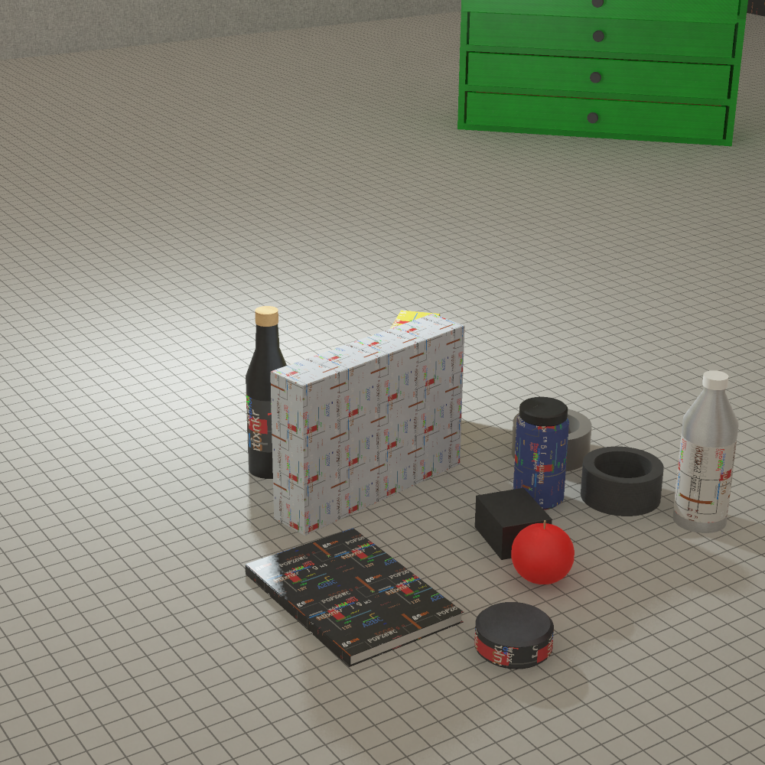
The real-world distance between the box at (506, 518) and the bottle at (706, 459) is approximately 26 cm.
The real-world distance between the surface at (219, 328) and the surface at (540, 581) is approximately 93 cm.
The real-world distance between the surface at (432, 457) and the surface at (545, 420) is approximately 19 cm.
